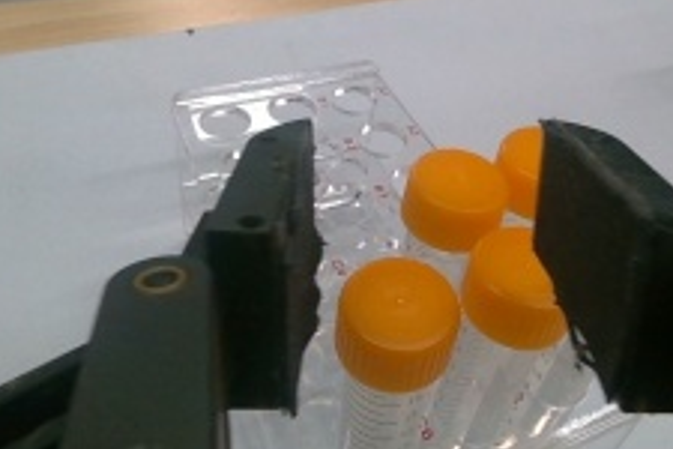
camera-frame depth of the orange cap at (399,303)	4 in.
